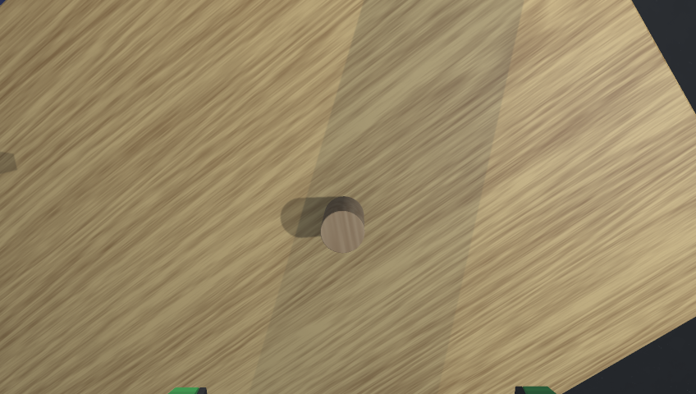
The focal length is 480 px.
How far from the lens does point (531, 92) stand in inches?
14.85

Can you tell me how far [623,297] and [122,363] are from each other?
0.459 meters

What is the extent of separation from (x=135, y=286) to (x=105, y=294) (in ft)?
0.096

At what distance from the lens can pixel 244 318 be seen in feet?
1.415

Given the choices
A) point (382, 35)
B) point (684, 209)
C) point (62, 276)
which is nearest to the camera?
point (382, 35)

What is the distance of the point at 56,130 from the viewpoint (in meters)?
0.392

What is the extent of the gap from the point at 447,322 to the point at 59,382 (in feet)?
1.213

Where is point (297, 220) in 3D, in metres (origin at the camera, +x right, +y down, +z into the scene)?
(-0.043, 0.020, 0.407)

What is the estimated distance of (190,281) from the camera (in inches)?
16.66

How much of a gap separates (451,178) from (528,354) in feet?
0.596

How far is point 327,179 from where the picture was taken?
0.398 metres

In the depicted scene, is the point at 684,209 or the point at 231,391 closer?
the point at 684,209

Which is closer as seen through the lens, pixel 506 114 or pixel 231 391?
pixel 506 114

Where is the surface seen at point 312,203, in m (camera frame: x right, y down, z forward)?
(-0.030, 0.006, 0.403)

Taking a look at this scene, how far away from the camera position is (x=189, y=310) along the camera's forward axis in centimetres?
43.0

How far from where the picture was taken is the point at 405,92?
379 millimetres

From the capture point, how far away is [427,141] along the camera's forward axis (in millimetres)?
388
